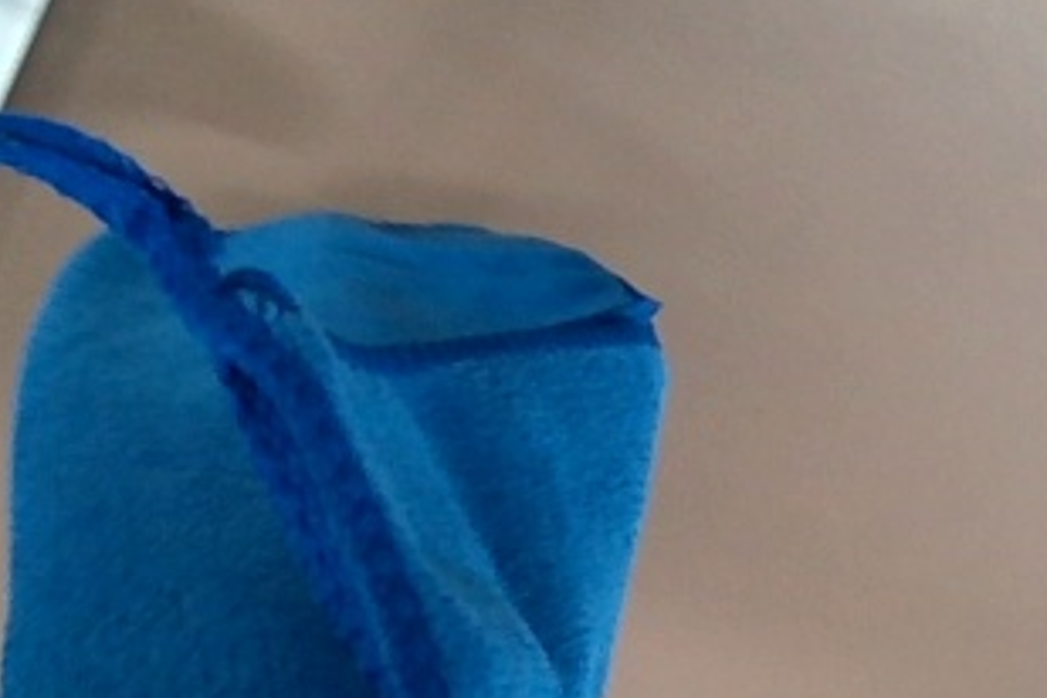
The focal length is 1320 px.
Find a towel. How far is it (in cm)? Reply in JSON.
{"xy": [333, 455], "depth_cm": 20.2}
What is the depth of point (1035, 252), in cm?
55.8
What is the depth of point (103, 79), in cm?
42.2
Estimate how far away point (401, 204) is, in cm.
47.1
